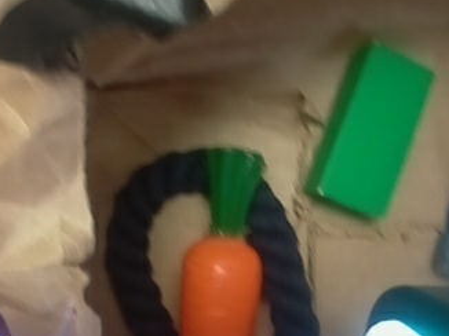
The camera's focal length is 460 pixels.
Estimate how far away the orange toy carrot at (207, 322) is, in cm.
16.2
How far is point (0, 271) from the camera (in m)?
0.085
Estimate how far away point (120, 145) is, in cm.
19.1
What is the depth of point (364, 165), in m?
0.164
